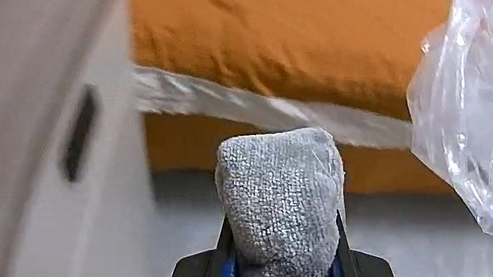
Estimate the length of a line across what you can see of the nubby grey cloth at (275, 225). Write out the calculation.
True size ~ 2.5 cm
Edge pixels: (232, 231), (336, 218)
Size in the image = sqrt((336 - 232)**2 + (231 - 218)**2) = 105 px
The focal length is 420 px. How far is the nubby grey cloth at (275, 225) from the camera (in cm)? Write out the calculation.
Distance from the camera = focal length * true size / size in the image = 420 * 2.5 / 105 = 10.0 cm
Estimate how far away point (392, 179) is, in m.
0.95
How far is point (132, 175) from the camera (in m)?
0.53
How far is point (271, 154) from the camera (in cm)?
10.7
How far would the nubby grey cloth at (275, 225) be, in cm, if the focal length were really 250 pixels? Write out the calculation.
Distance from the camera = focal length * true size / size in the image = 250 * 2.5 / 105 = 6.0 cm
